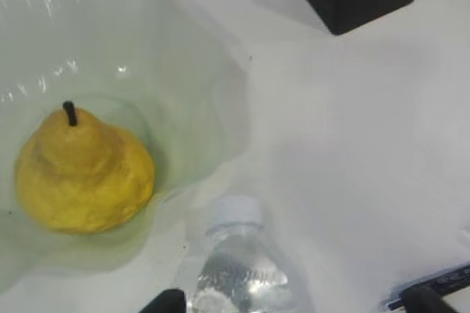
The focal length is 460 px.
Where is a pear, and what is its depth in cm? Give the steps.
Position in the image: (83, 174)
Edges: (58, 231), (109, 125)
Apparent size = sqrt((109 - 58)**2 + (231 - 125)**2) = 118 px
True size ~ 6.5 cm
Depth = focal length * true size / apparent size = 460 * 6.5 / 118 = 25.3 cm
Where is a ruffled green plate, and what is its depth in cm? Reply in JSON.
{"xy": [198, 103], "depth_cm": 29.7}
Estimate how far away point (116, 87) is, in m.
0.331
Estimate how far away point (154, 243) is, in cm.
28.8
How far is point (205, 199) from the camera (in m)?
0.299
